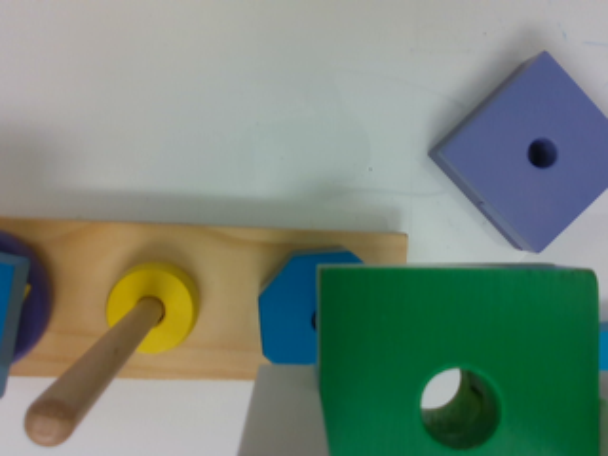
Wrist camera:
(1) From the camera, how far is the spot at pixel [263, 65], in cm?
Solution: The spot at pixel [263, 65] is at a depth of 33.9 centimeters.
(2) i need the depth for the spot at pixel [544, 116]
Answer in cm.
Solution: Measured from the camera, the spot at pixel [544, 116] is 32.4 centimeters away.
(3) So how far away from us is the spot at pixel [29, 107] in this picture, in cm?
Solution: The range from the camera to the spot at pixel [29, 107] is 33.2 centimeters.
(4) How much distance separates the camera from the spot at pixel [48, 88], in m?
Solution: The z-distance from the camera to the spot at pixel [48, 88] is 0.332 meters.
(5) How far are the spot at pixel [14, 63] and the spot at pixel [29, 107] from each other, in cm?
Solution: The estimated distance from the spot at pixel [29, 107] to the spot at pixel [14, 63] is 2.5 centimeters.
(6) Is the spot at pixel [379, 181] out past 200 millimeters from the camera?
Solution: yes
